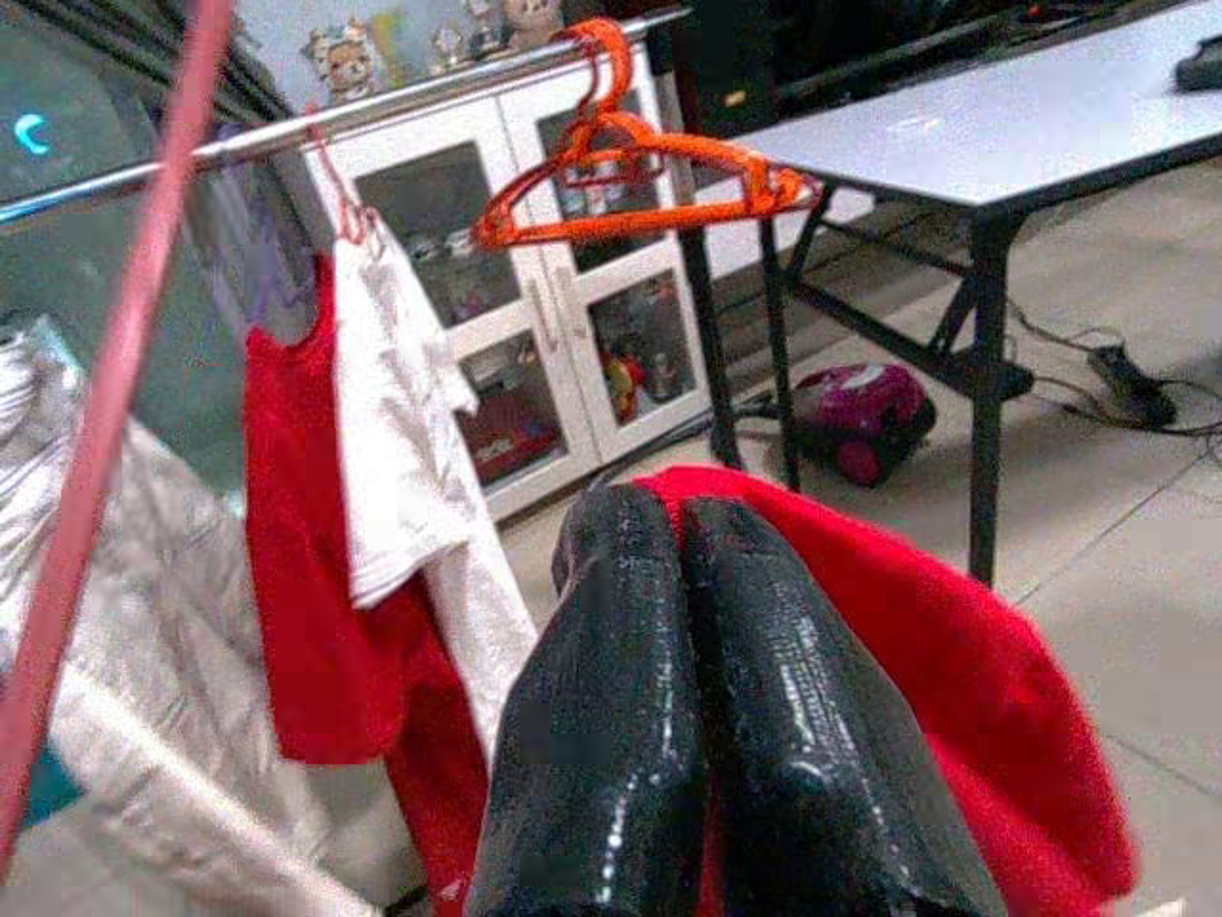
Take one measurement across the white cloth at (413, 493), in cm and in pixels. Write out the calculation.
Physical size ≈ 37.9 cm
Endpoints: (348, 243), (462, 681)
Size in pixels = sqrt((462 - 348)^2 + (681 - 243)^2) = 453 px
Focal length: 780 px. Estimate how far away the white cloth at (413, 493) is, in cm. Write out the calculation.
Depth = focal length * physical size / size in pixels = 780 * 37.9 / 453 = 65.3 cm
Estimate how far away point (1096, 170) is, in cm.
67.1
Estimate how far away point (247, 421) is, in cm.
56.0
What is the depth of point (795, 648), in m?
0.064
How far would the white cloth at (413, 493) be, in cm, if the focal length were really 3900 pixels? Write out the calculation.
Depth = focal length * physical size / size in pixels = 3900 * 37.9 / 453 = 326.3 cm
